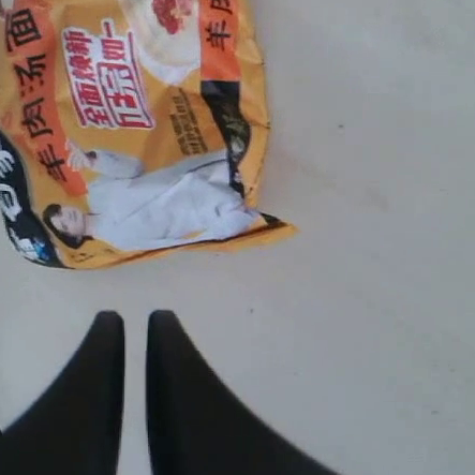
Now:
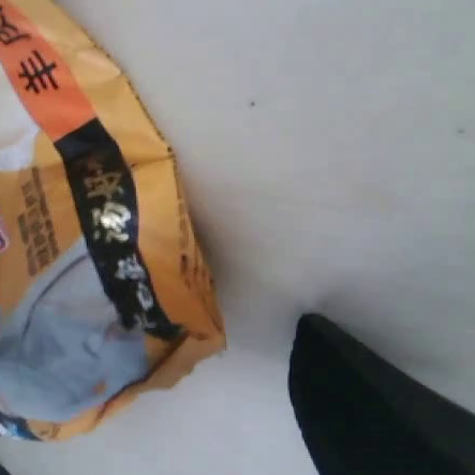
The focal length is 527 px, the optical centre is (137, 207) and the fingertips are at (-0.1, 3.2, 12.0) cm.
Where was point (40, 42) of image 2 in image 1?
[234, 19]
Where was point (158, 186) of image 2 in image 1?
[258, 141]
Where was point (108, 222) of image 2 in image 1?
[234, 147]
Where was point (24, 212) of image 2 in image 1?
[175, 114]
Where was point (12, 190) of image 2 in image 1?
[161, 94]
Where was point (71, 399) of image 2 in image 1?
[161, 235]
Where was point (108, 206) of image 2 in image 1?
[237, 138]
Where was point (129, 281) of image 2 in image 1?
[241, 185]
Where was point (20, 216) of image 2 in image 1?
[172, 115]
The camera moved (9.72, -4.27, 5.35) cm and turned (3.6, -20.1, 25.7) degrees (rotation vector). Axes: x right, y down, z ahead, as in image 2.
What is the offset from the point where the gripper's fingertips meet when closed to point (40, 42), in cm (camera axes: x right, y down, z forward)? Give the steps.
Match in image 1: (234, 19)
Lens distortion: small
Without the rotation = (234, 19) rotated by (-3.6, 20.1, -25.7) degrees = (337, -31)
Disparity in x = 337 - 40 = 297 px
Pixels from centre = 337 - 137 = 200 px
Depth = (focal length · move right - pixels from centre · move ahead) / disparity = (527 · 9.72 - 200 · 5.35) / 297 = (5122.44 - 1070) / 297 = 4052.44 / 297 = 13.6 cm
Right of the camera = (x - centre x) · depth / focal length = (40 - 137) · 13.6 / 527 = -2.5 cm
Down from the camera = (y - centre y) · depth / focal length = (42 - 207) · 13.6 / 527 = -4.3 cm
Offset = (right, down, depth) - fingertips = (-2.5, -4.3, 13.6) - (-0.1, 3.2, 12.0) = (-2.4, -7.5, 1.6) cm
Is that point where the fingertips would close? no
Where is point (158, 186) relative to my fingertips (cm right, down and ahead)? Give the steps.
Match in image 1: (258, 141)
Lens distortion: small
Without the rotation = (258, 141) rotated by (-3.6, 20.1, -25.7) degrees = (428, 70)
Disparity in x = 428 - 158 = 270 px
Pixels from centre = 428 - 137 = 291 px
Depth = (focal length · move right - pixels from centre · move ahead) / disparity = (527 · 9.72 - 291 · 5.35) / 270 = (5122.44 - 1556.85) / 270 = 3565.59 / 270 = 13.2 cm
Right of the camera = (x - centre x) · depth / focal length = (158 - 137) · 13.2 / 527 = 0.5 cm
Down from the camera = (y - centre y) · depth / focal length = (186 - 207) · 13.2 / 527 = -0.5 cm
Offset = (right, down, depth) - fingertips = (0.5, -0.5, 13.2) - (-0.1, 3.2, 12.0) = (0.6, -3.7, 1.2) cm
Is that point where the fingertips would close? no
